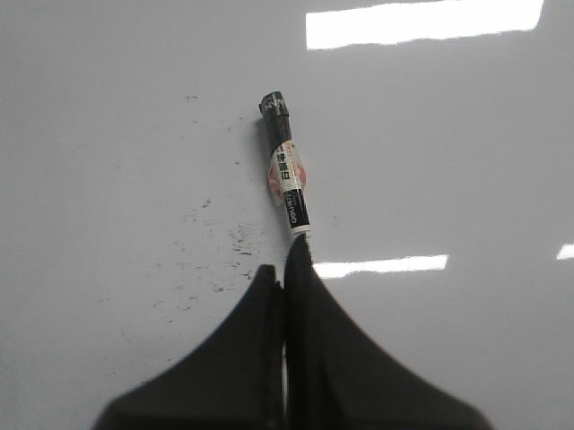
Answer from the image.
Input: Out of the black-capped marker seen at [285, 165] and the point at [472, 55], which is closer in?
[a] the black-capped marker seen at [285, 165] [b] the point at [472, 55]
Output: [a] the black-capped marker seen at [285, 165]
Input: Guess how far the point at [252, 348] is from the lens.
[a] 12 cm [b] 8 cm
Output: [b] 8 cm
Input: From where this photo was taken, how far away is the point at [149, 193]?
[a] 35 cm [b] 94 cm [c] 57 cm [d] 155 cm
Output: [a] 35 cm
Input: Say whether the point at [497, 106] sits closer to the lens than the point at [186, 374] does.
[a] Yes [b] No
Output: [b] No
